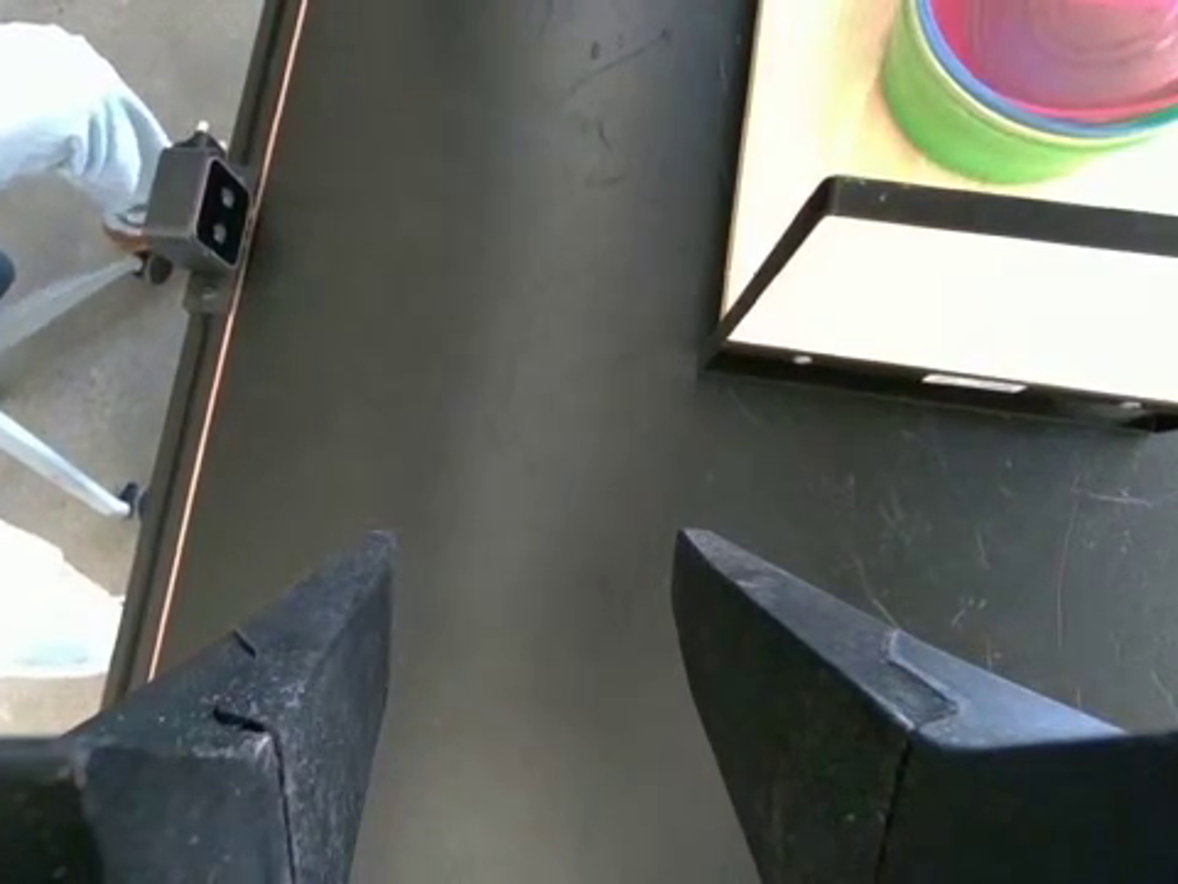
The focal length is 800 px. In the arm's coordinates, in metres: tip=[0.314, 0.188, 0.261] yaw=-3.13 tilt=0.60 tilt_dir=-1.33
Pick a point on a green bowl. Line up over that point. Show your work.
Green bowl: pixel (990, 148)
Spot straight below the gripper: (594, 608)
Error right in the picture ≈ 0.153 m
Error up in the picture ≈ 0.165 m
Picture right, in the arm's axes = (cos(yaw), sin(yaw)) = (cos(-3.13), sin(-3.13)) = (-1.000, -0.012)
Picture up, in the arm's axes = (-sin(yaw), cos(yaw)) = (0.012, -1.000)
Move = error right * picture right + error up * picture up = 0.153 * (-1.000, -0.012) + 0.165 * (0.012, -1.000) = (-0.151, -0.167) m
Goal = tip + move = (0.314, 0.188) + (-0.151, -0.167) = (0.163, 0.021) m
Distance to move = sqrt((-0.151)^2 + (-0.167)^2) = 0.225 m
Lined up before the move (within 0.02 m)? 0.225 >= 0.02, so no
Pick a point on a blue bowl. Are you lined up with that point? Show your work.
Blue bowl: pixel (1061, 126)
Spot straight below the gripper: (594, 608)
Error right in the picture ≈ 0.166 m
Error up in the picture ≈ 0.159 m
Picture right, in the arm's axes = (cos(yaw), sin(yaw)) = (cos(-3.13), sin(-3.13)) = (-1.000, -0.012)
Picture up, in the arm's axes = (-sin(yaw), cos(yaw)) = (0.012, -1.000)
Move = error right * picture right + error up * picture up = 0.166 * (-1.000, -0.012) + 0.159 * (0.012, -1.000) = (-0.164, -0.161) m
Goal = tip + move = (0.314, 0.188) + (-0.164, -0.161) = (0.150, 0.027) m
Distance to move = sqrt((-0.164)^2 + (-0.161)^2) = 0.230 m
Lined up (within 0.02 m)? 0.230 >= 0.02, so no
